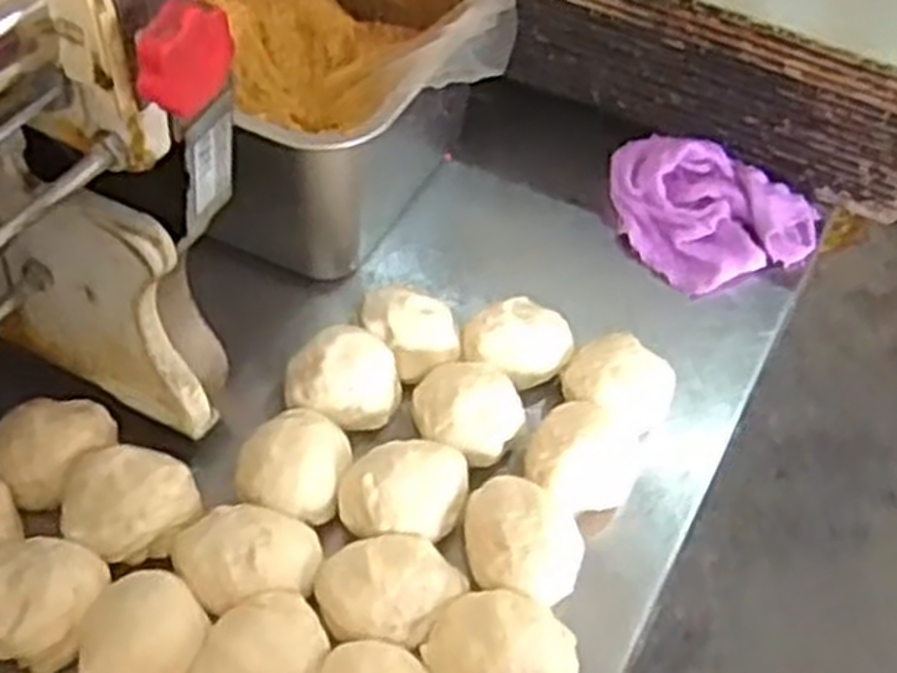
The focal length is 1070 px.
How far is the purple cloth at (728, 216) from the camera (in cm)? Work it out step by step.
Edges: (616, 151), (806, 262)
Physical span ≈ 16.9 cm
Span in pixels = √((806 − 616)² + (262 − 151)²) = 220 px
Distance from the camera = focal length × physical span / span in pixels = 1070 × 16.9 / 220 = 82.2 cm
